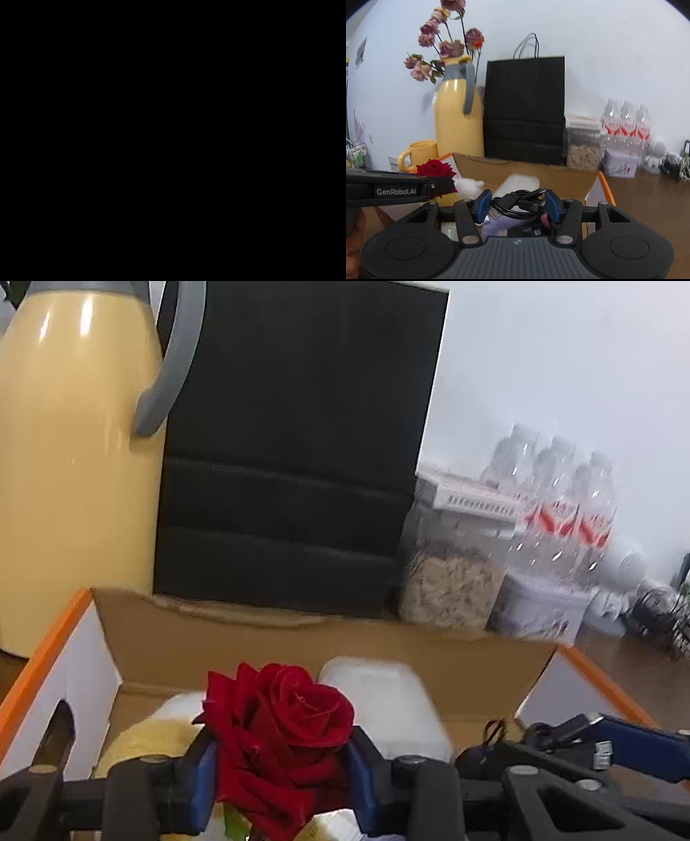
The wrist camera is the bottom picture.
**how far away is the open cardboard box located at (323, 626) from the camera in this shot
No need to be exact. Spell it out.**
Three hundred ten millimetres

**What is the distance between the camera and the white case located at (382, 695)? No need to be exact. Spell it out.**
Two hundred eighty-nine millimetres

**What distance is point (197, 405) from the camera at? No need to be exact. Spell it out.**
Four hundred twenty-seven millimetres

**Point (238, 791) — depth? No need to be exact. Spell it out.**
One hundred twenty-four millimetres

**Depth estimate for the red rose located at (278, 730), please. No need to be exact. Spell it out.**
One hundred twenty-seven millimetres

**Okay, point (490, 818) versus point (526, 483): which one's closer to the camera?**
Point (490, 818)

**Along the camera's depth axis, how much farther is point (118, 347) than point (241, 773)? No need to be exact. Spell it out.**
One hundred fifty-three millimetres

